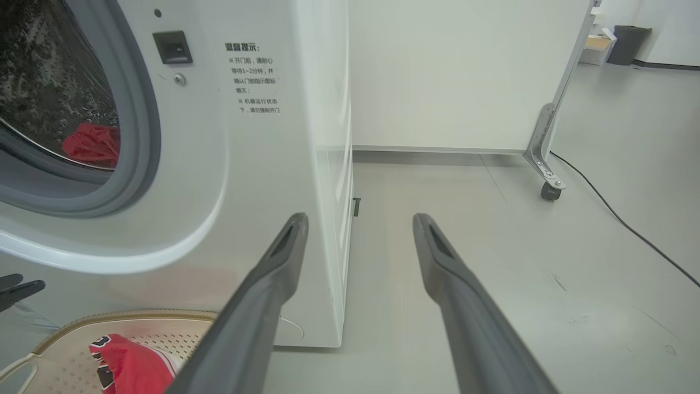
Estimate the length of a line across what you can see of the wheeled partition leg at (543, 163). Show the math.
Real span ~ 23.6 cm
Edge pixels: (538, 119), (548, 199)
Span in the image = sqrt((548 - 538)**2 + (199 - 119)**2) = 81 px
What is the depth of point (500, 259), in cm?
58.3
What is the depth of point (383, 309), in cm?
49.4
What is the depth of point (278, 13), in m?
0.147
